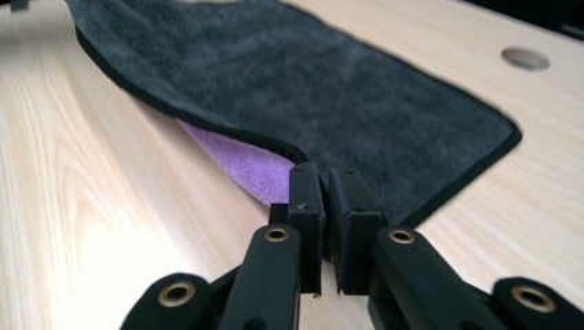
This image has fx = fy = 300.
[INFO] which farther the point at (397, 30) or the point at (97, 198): point at (397, 30)
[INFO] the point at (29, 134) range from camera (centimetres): 27
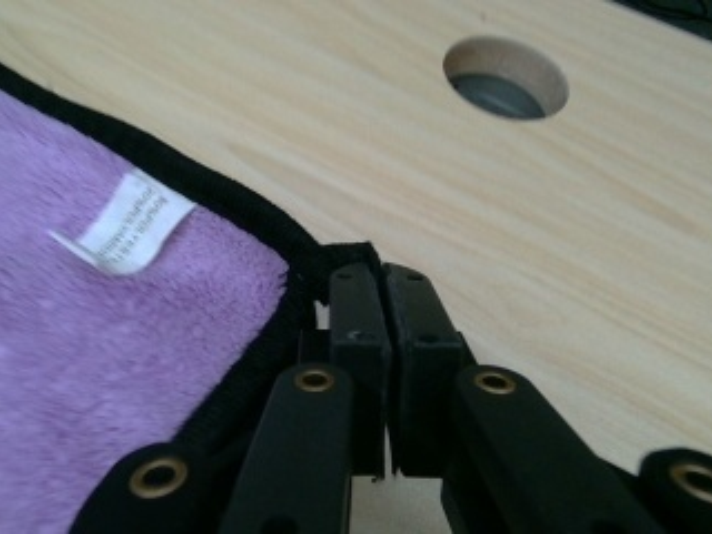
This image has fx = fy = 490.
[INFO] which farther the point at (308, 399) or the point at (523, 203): point at (523, 203)
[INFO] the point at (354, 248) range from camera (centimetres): 12
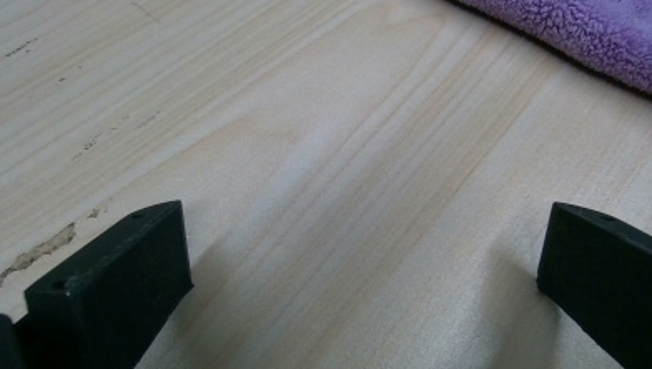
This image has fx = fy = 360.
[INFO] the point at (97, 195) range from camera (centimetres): 11
